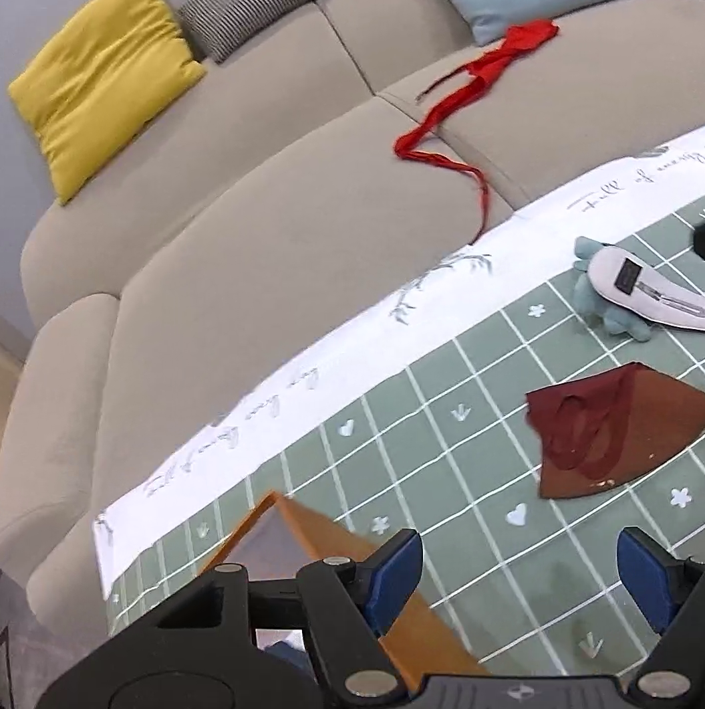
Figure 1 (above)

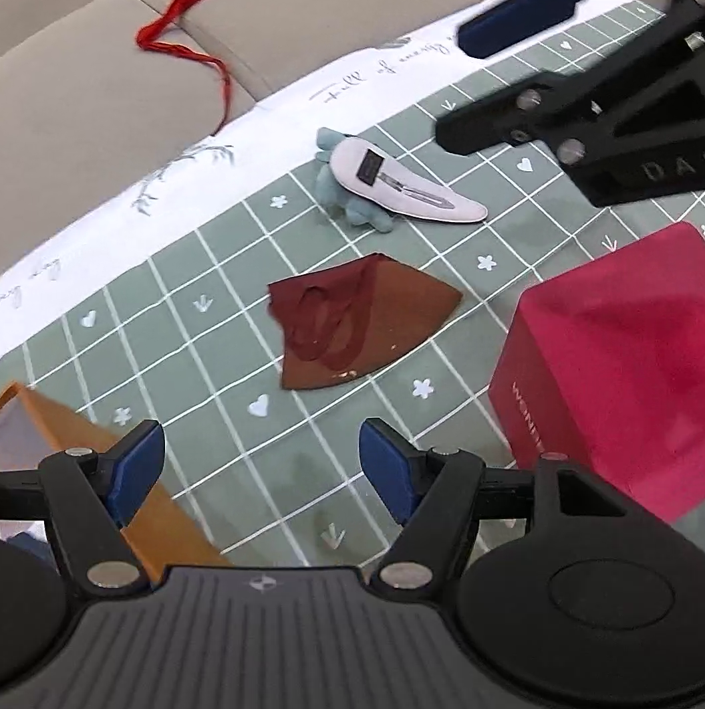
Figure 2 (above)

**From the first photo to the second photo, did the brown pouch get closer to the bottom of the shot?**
no

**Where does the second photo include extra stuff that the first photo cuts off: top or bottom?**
bottom

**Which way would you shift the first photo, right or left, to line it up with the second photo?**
left

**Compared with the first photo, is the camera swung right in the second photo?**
yes

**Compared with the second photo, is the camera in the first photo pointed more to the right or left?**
left

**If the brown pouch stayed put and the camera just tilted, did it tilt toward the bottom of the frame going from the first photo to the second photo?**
yes

